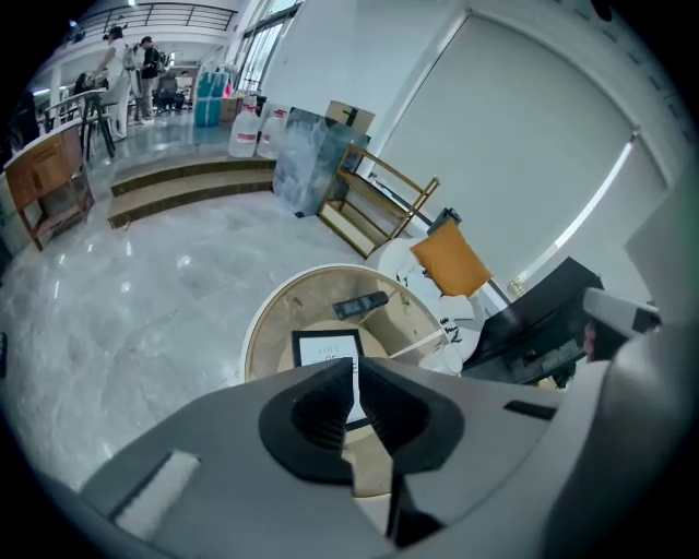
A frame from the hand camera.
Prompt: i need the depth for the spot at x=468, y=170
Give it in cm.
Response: roughly 102.8 cm

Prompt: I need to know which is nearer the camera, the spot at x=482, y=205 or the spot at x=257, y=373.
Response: the spot at x=257, y=373

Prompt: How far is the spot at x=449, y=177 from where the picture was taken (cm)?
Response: roughly 113.9 cm

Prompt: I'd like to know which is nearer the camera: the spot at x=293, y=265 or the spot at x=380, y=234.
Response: the spot at x=293, y=265

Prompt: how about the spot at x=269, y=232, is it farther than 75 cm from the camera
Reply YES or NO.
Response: YES

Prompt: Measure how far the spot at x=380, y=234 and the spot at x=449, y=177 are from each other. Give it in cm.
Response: roughly 78.6 cm

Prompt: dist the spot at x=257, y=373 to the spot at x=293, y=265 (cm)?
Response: roughly 79.2 cm

